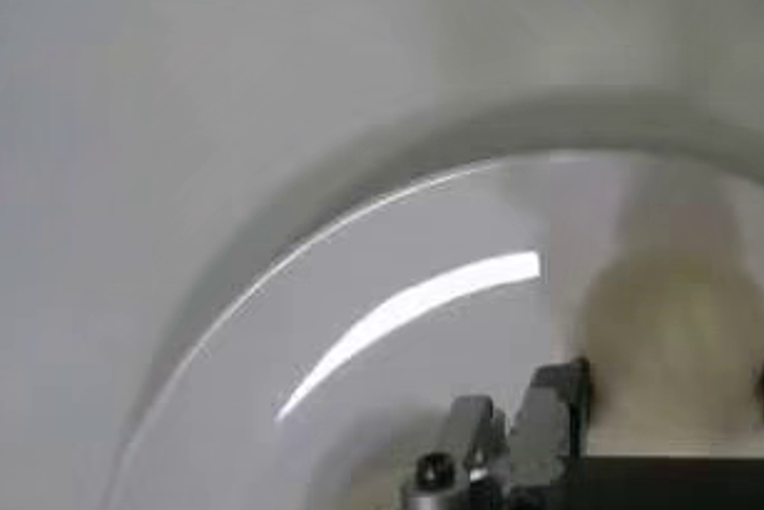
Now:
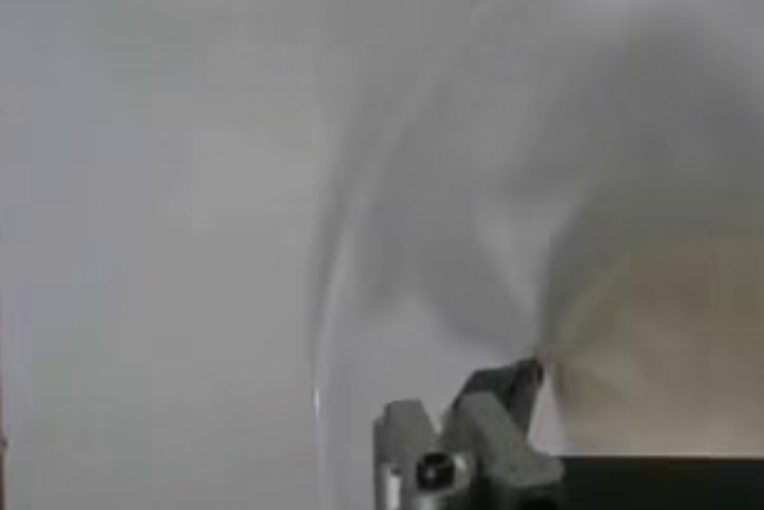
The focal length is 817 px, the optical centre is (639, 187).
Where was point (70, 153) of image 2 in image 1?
out of view
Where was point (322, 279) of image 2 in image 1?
[127, 440]
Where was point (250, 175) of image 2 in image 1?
[80, 350]
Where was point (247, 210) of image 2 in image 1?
[74, 377]
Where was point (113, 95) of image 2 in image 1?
out of view
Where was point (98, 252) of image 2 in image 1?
out of view
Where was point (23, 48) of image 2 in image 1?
out of view
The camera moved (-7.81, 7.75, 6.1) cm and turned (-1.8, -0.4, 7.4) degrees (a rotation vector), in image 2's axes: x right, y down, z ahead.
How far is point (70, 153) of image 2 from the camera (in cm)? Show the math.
Same point in image 1: out of view, so can't triangulate
Depth ≈ 22.7 cm
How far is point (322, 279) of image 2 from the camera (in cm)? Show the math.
Same point in image 1: (127, 440)
Lens distortion: small
Corrected for the turn = (127, 440) rotated by (1.8, 0.4, -7.4) degrees = (175, 473)
Shift in y = 473 − 279 = 194 px
Pixels from centre = 473 − 187 = 286 px
Depth = (focal length × move down − pixels from centre × move ahead) / shift = (817 × 7.75 − 286 × 6.1) / 194 = (6331.75 − 1744.6) / 194 = 4587.15 / 194 = 23.6 cm
